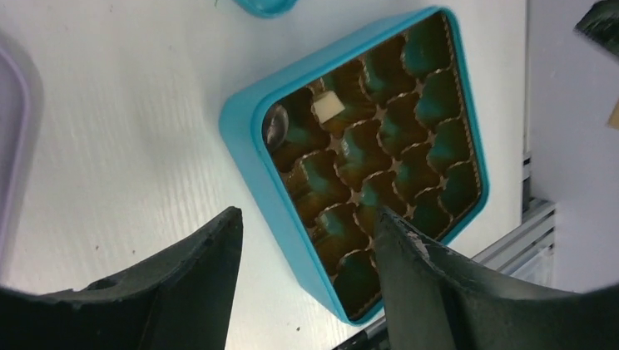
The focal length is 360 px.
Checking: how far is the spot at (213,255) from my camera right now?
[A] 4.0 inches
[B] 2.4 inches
A
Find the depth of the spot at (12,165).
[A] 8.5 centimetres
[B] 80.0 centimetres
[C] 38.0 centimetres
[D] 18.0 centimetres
D
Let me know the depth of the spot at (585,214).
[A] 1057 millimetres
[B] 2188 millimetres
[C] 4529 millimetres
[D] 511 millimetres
D
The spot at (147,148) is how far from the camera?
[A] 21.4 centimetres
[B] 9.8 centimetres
A
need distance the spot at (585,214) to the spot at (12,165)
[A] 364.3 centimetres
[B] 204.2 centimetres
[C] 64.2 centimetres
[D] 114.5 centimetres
C
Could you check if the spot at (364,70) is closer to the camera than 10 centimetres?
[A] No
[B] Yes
A
